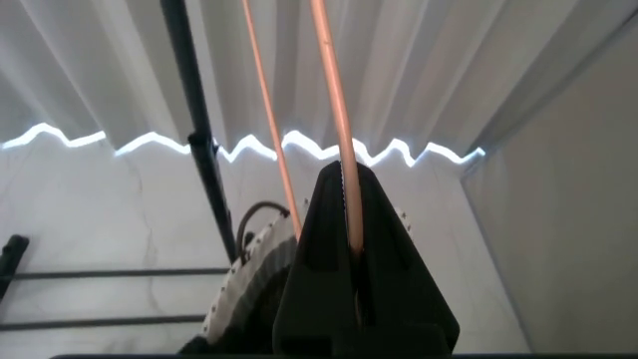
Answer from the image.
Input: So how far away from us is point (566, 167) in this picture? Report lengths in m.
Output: about 0.930 meters
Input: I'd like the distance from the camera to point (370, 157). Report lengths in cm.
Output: about 133.8 centimeters
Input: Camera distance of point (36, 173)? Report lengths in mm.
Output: about 1127 millimeters
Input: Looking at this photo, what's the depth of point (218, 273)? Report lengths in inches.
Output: about 40.7 inches
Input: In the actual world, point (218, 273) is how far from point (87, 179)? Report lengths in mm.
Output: about 599 millimeters
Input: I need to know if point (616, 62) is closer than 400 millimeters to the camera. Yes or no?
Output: no
